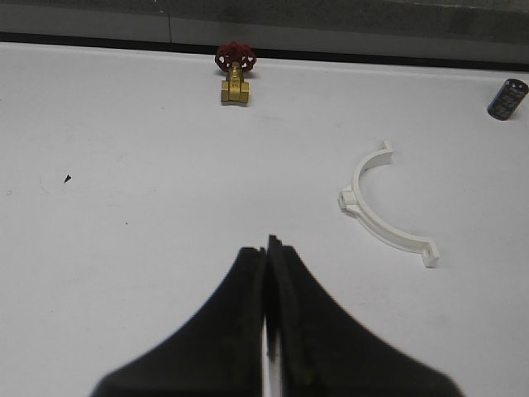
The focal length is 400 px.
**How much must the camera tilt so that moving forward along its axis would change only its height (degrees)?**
Roughly 38 deg

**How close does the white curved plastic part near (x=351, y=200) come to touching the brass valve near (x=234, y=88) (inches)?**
Roughly 6.3 inches

